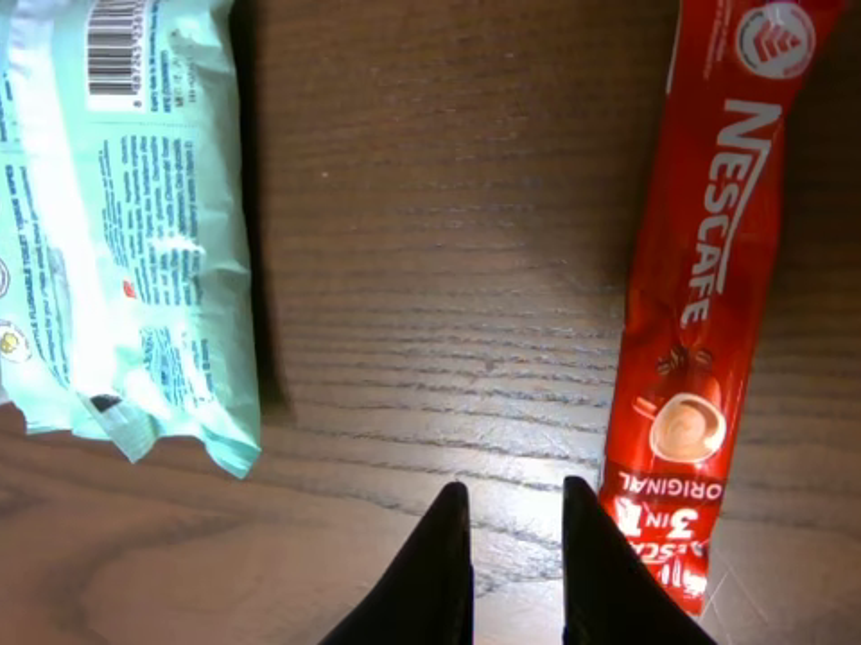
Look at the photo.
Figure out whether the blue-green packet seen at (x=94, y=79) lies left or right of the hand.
I'm going with left.
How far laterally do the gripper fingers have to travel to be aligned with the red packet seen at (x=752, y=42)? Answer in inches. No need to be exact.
I'd say 2in right.
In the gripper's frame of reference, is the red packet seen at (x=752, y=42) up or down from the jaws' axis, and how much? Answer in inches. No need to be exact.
The gripper should go 3in up.
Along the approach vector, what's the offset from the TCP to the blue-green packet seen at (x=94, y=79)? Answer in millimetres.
Approx. 73mm.
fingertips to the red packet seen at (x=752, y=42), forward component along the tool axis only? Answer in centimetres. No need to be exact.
Something like 5cm.
